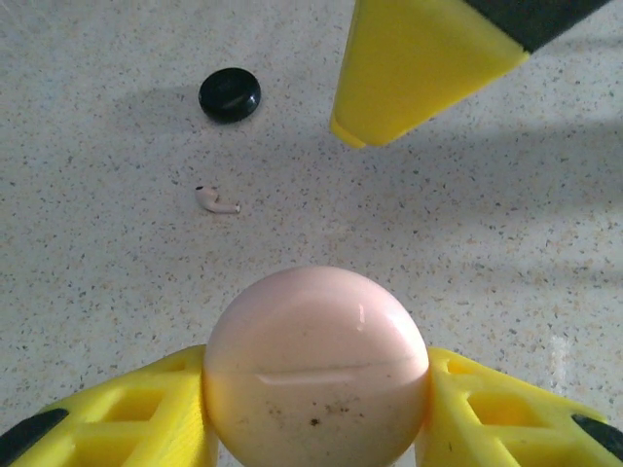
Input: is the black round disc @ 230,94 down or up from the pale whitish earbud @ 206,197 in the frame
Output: up
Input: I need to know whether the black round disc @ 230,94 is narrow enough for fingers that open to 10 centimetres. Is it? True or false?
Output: True.
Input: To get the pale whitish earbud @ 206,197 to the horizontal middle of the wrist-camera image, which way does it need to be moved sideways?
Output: right
